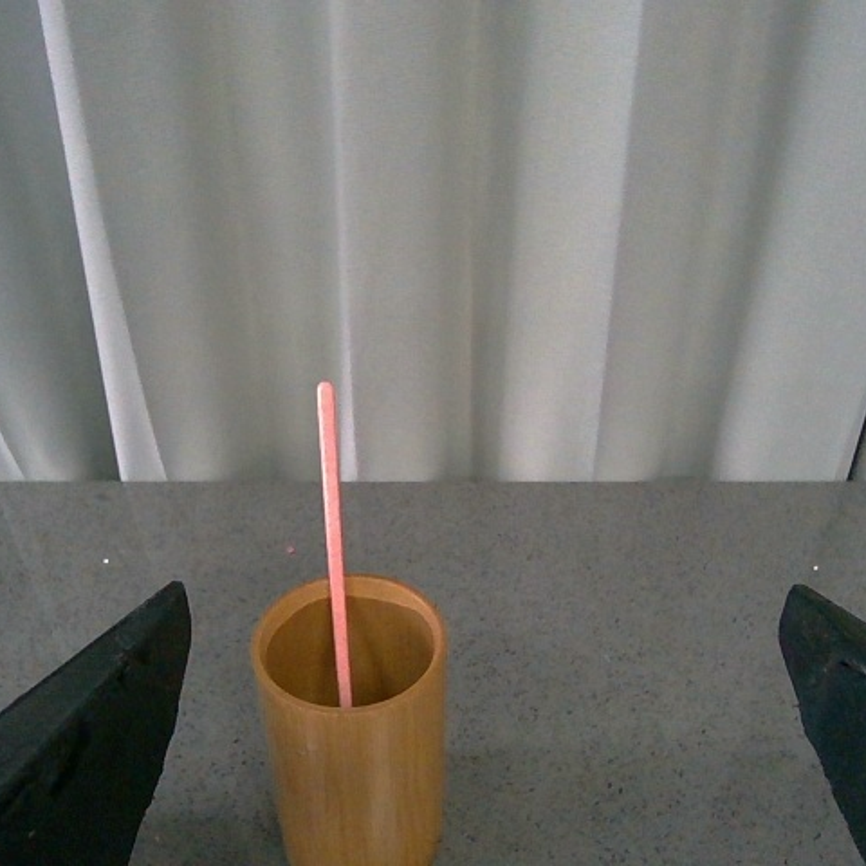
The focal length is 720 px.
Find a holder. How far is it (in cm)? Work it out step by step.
Position in the image: (352, 758)
Endpoints: (264, 720), (442, 720)
Apparent span = 442 - 264 = 178 px
Physical span ~ 7.3 cm
Distance from the camera = focal length * physical span / apparent span = 720 * 7.3 / 178 = 29.5 cm
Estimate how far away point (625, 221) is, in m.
0.51
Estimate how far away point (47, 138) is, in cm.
52.9
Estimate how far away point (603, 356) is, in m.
0.57
